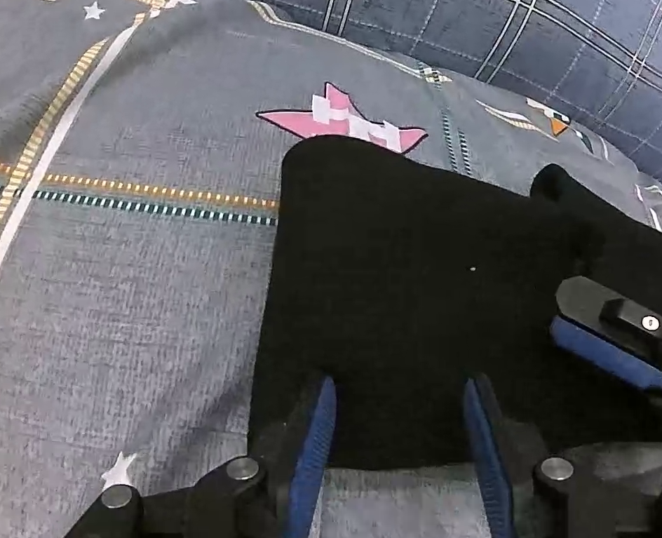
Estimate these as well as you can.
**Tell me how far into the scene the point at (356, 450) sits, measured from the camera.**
13.0cm

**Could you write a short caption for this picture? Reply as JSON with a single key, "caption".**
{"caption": "Black and blue gripper jaws over a dark cloth on patterned grey fabric"}

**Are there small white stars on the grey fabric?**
Yes, there are.

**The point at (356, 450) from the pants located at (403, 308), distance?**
5.1cm

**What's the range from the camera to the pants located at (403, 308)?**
14.8cm

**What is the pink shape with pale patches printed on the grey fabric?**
It is a pink star, partly covered by the dark cloth.

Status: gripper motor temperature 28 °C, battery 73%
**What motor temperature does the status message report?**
28 °C

